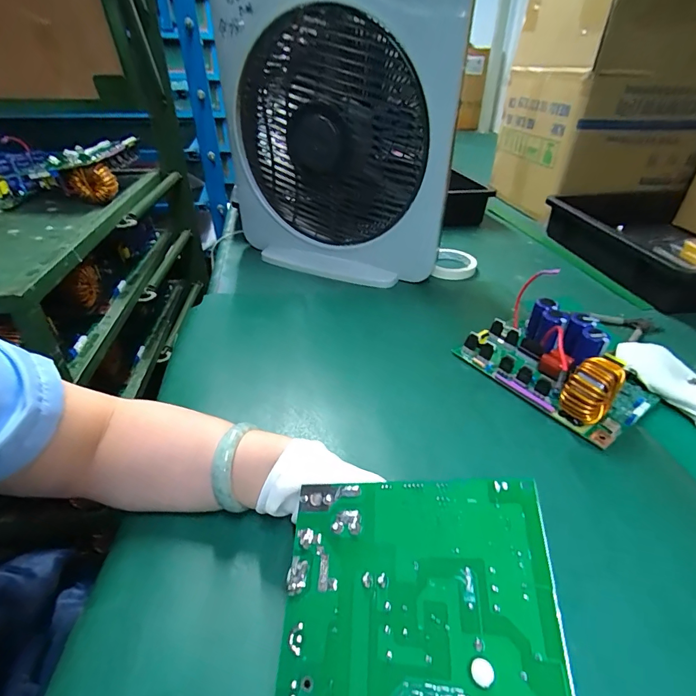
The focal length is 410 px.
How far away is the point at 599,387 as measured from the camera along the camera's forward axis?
397 mm

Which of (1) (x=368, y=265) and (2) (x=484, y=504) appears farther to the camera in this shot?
(1) (x=368, y=265)

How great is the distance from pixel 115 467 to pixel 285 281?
0.42m

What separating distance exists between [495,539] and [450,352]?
33.2 cm

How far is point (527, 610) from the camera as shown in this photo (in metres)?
0.19

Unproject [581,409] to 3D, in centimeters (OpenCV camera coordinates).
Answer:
(23.2, 6.1, 40.7)

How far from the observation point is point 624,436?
0.41 metres

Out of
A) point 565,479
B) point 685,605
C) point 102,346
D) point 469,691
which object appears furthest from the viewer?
point 102,346

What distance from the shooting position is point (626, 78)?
0.75 meters

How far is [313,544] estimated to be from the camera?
0.24m

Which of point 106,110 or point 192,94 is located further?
point 192,94

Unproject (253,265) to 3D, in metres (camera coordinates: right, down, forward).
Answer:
(-0.164, -0.144, 0.710)

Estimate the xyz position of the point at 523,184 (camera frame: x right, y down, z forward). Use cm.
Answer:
(41.2, -38.5, 95.7)

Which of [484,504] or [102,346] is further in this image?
[102,346]

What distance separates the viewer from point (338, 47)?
1.687ft

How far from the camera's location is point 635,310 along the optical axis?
643 millimetres

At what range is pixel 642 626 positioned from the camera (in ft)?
0.94

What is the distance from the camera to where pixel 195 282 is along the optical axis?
35.88 inches

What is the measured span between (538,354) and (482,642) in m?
0.37

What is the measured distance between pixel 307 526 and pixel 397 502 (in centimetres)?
5.7

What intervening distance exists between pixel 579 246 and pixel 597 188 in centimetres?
22.0

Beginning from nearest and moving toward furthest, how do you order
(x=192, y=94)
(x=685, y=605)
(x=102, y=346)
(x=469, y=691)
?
(x=469, y=691), (x=685, y=605), (x=102, y=346), (x=192, y=94)

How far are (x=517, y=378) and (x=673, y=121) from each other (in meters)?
0.76
